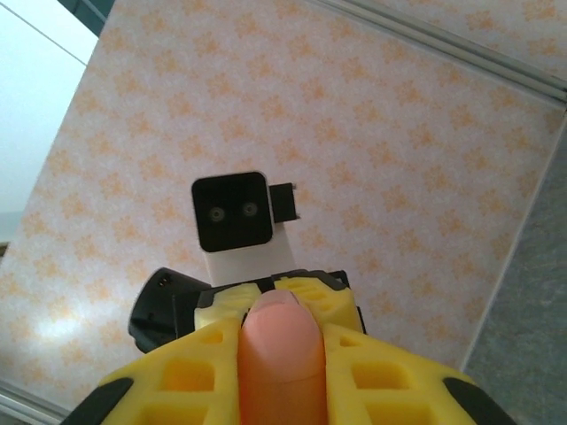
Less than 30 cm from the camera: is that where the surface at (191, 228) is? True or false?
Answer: False.
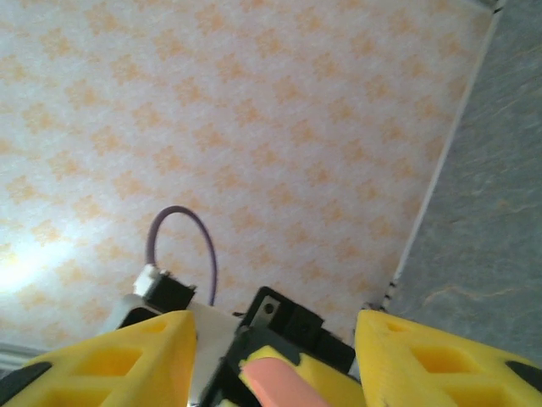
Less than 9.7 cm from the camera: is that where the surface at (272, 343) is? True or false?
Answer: False.
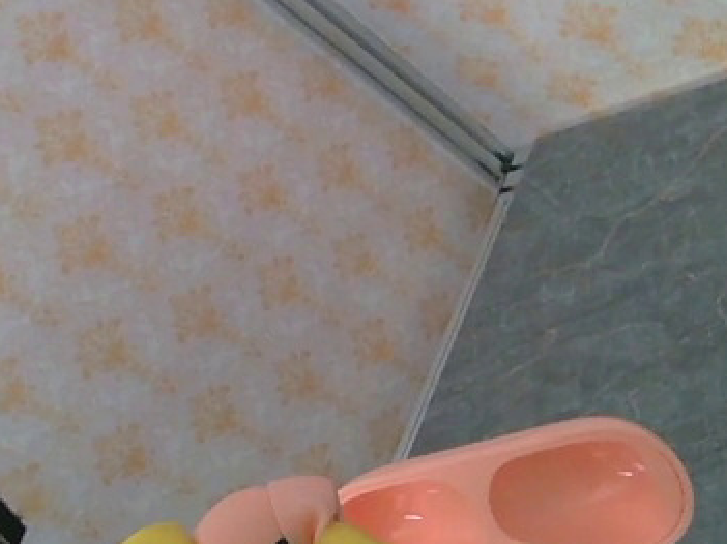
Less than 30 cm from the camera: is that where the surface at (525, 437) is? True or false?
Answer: True.
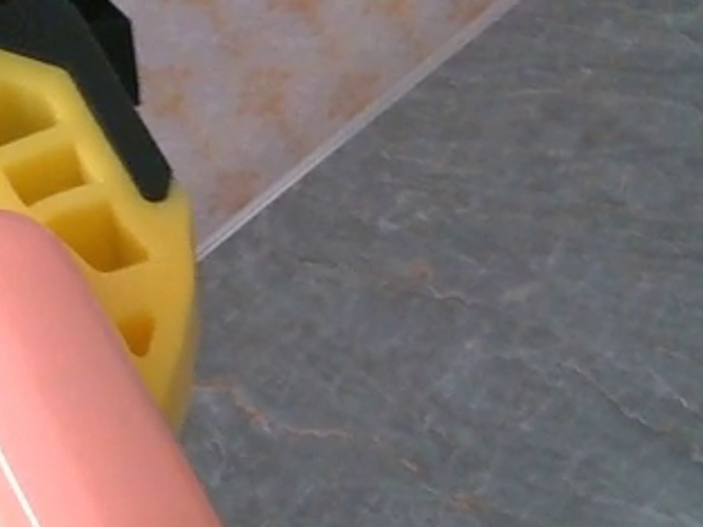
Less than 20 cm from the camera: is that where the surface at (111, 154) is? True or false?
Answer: True.
